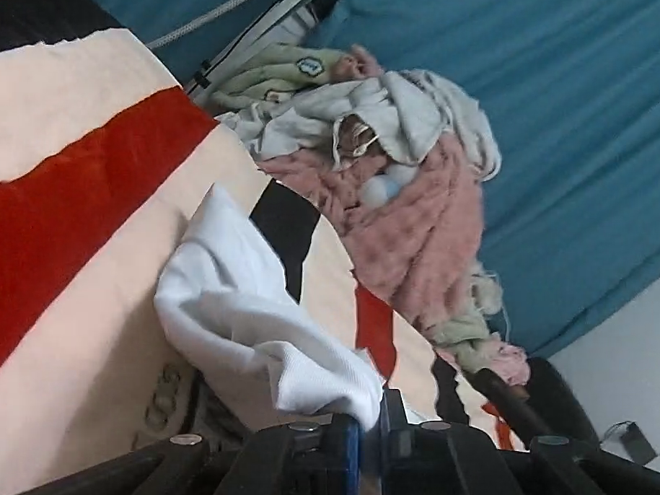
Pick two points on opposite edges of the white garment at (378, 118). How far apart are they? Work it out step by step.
Actual size ≈ 69.8 cm
Edge pixels: (248, 107), (490, 128)
Size in the image = √((490 − 248)² + (128 − 107)²) = 243 px
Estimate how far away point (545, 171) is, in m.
1.951
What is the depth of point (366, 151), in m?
1.348
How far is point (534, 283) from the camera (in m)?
2.169
